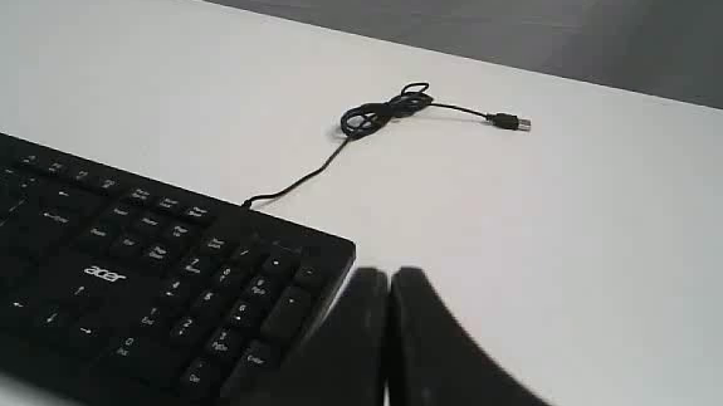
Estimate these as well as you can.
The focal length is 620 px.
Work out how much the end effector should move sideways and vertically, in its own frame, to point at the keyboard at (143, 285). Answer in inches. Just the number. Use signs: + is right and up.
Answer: [-4.7, -3.6]
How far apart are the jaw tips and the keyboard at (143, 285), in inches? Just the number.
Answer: 9.1
